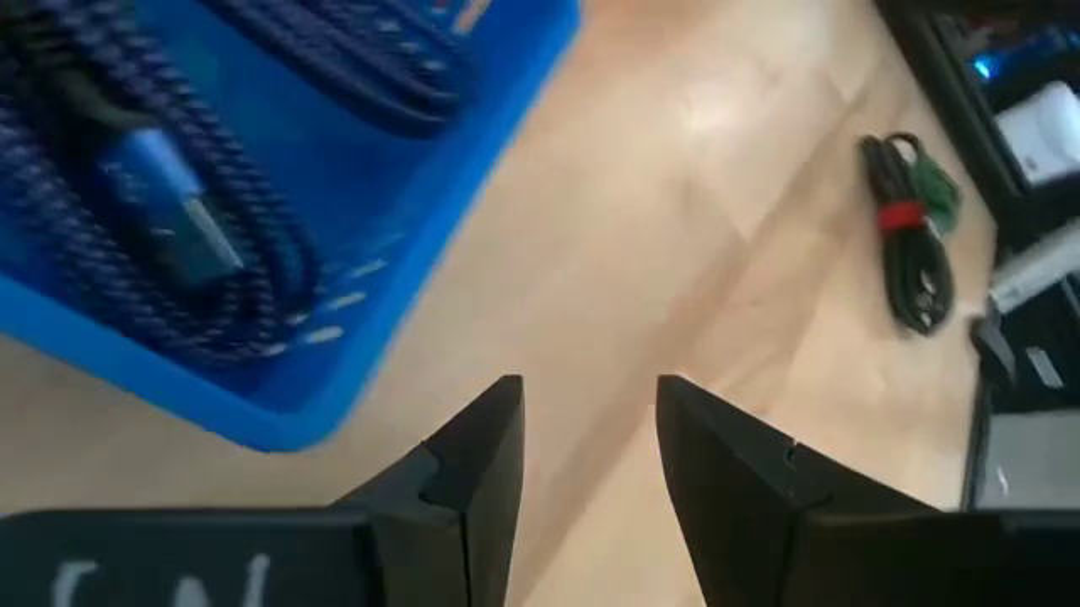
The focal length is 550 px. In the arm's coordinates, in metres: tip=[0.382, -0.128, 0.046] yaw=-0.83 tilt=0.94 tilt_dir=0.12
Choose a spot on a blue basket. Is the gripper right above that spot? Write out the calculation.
Blue basket: at (377, 188)
Where the gripper would land: (478, 430)
Offset right in the picture ≈ -0.035 m
Offset up in the picture ≈ 0.056 m
Picture right, in the arm's axes = (cos(yaw), sin(yaw)) = (cos(-0.83), sin(-0.83)) = (0.675, -0.738)
Picture up, in the arm's axes = (-sin(yaw), cos(yaw)) = (0.738, 0.675)
Move = offset right × picture right + offset up × picture up = -0.035 × (0.675, -0.738) + 0.056 × (0.738, 0.675) = (0.018, 0.064) m
Goal = tip + move = (0.382, -0.128) + (0.018, 0.064) = (0.400, -0.064) m
Distance to move = √(0.018² + 0.064²) = 0.066 m
Lined up (within 0.02 m)? 0.066 ≥ 0.02, so no
